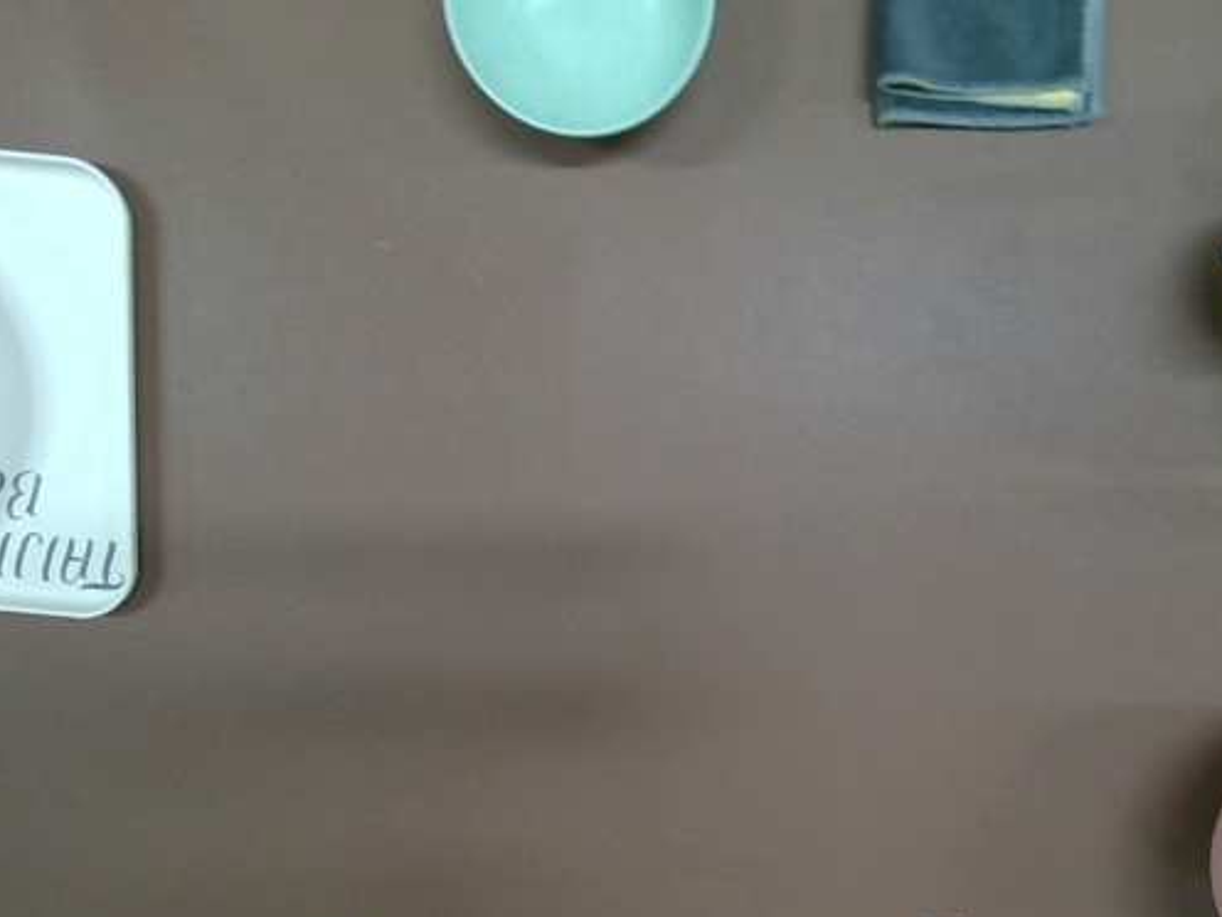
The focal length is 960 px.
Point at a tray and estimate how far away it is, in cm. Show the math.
Pixel: (23, 528)
Opposite edges: (24, 154), (24, 612)
Span in the image = 612 - 154 = 458 px
Actual span ≈ 26.8 cm
Distance = focal length · actual span / span in the image = 960 · 26.8 / 458 = 56.2 cm
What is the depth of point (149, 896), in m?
0.62
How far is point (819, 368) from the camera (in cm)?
55.3
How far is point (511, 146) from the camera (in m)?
0.53
